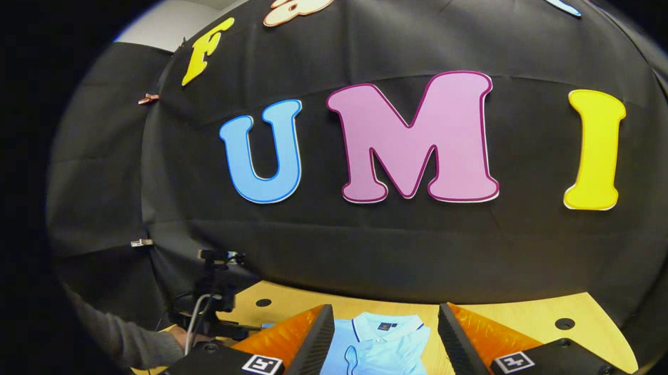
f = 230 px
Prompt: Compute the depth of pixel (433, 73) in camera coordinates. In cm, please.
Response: about 36.5cm

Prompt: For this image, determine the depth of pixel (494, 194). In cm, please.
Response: about 36.1cm

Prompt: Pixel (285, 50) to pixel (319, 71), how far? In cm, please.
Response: about 15.7cm

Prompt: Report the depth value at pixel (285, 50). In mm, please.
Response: about 508mm

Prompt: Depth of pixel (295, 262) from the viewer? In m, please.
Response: about 0.648m

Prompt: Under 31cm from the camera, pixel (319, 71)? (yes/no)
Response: no

